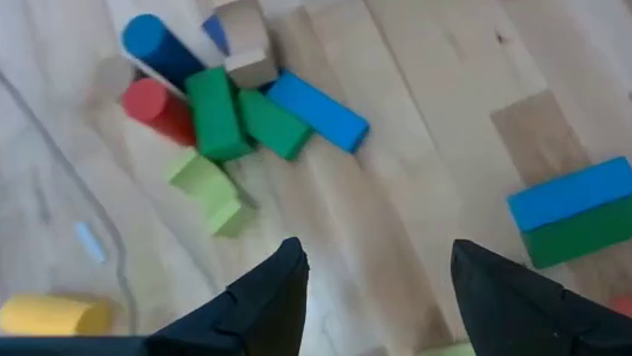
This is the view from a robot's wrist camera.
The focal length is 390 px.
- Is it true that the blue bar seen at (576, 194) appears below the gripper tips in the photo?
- No.
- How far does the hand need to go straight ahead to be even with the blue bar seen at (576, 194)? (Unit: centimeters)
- 13.6 cm in the pointing direction.
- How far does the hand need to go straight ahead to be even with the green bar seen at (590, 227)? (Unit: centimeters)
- 12.5 cm in the pointing direction.
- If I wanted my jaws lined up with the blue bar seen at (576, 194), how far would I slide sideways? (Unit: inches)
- 5.4 in to the right, more or less.
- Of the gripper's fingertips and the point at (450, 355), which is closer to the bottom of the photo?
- The point at (450, 355) is closer to the bottom edge than the gripper's fingertips.
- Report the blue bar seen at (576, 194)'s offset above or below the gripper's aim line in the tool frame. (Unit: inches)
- The up/down offset of the blue bar seen at (576, 194) from the tool axis, in the end effector's frame, is 1.2 in down.
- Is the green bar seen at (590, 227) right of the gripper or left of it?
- Right, I think.
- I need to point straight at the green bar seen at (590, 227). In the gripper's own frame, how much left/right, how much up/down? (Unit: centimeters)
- You'd move 14.5 cm to the right and 4.8 cm down.
